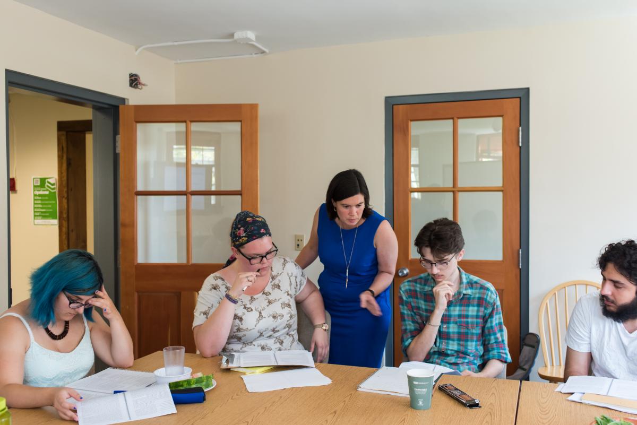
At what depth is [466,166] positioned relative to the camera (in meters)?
3.55

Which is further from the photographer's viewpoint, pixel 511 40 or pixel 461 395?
pixel 511 40

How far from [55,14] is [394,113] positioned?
2.09 m

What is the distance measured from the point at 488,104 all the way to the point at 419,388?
2.34 meters

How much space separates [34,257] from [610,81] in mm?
4486

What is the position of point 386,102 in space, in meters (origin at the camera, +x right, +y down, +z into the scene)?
(0.45, -0.72, 3.68)

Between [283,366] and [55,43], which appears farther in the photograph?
[55,43]

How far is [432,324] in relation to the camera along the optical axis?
85.2 inches

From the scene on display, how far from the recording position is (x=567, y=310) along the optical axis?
10.8ft

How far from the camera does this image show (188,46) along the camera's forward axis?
12.3ft

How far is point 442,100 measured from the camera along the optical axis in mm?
3576

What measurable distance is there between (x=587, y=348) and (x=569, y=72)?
1927 millimetres

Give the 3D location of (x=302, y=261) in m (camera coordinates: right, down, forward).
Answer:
(-0.08, 0.26, 2.91)

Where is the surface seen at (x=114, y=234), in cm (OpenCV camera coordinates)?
(-136, 15, 376)

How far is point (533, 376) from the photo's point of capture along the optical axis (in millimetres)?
3457

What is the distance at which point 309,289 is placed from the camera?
2.45m

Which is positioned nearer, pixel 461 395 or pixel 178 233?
pixel 461 395

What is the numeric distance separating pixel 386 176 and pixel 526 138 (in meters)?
0.88

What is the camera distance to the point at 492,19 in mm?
3248

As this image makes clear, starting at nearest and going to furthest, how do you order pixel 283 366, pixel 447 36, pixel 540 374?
pixel 283 366
pixel 540 374
pixel 447 36

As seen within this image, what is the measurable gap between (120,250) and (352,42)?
204cm

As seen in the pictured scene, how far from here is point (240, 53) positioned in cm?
392

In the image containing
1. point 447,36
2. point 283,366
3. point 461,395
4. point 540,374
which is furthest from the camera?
point 447,36
